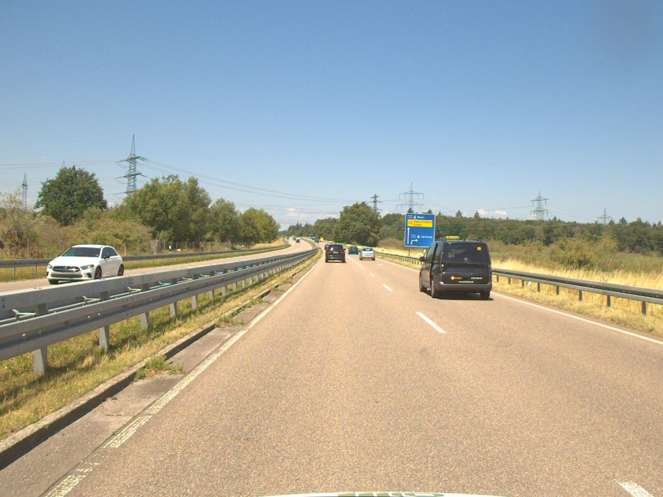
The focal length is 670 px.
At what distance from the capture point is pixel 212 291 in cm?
1749

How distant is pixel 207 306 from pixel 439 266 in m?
8.03

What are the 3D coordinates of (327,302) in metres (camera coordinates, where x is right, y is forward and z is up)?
(-0.10, 17.79, -1.37)

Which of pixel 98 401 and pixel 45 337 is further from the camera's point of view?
pixel 45 337

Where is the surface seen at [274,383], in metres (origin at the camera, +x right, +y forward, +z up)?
(-0.63, 7.50, -1.43)

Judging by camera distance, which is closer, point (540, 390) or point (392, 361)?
point (540, 390)

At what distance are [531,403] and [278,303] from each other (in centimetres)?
1148

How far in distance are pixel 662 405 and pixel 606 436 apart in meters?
1.53

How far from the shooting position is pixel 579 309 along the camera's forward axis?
16684mm

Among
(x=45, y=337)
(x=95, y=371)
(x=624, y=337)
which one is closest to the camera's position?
(x=45, y=337)

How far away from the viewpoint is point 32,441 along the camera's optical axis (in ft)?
16.7

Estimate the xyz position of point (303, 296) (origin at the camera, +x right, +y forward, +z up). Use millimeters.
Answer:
(-823, 20000, -1361)

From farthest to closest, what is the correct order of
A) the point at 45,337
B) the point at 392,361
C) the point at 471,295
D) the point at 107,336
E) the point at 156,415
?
1. the point at 471,295
2. the point at 107,336
3. the point at 392,361
4. the point at 45,337
5. the point at 156,415

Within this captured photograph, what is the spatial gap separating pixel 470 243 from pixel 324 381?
1518 centimetres

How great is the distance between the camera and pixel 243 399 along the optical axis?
674 centimetres

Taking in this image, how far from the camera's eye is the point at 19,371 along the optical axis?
7340mm

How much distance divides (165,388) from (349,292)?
14847mm

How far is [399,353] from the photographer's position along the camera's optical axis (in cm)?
959

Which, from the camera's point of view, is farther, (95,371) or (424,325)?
(424,325)

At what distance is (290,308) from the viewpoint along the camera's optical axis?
53.2 ft

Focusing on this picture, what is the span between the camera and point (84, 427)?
5697 mm

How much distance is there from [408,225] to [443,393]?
67.9 m

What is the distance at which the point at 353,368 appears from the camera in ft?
27.4
